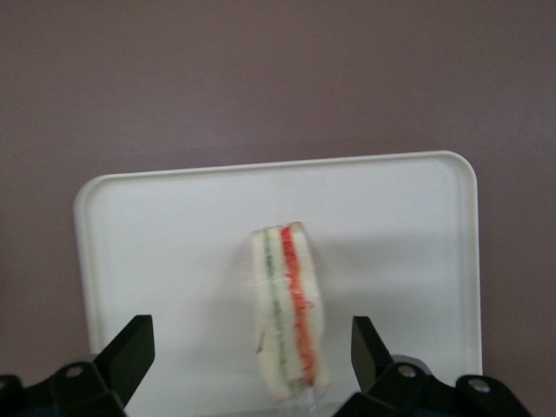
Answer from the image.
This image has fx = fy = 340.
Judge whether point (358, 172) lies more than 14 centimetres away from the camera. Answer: Yes.
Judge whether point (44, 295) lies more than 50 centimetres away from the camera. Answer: No.
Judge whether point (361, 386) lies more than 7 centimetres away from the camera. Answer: Yes.
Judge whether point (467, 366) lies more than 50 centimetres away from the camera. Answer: No.
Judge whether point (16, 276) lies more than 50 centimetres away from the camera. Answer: No.
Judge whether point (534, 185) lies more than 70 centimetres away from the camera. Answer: No.
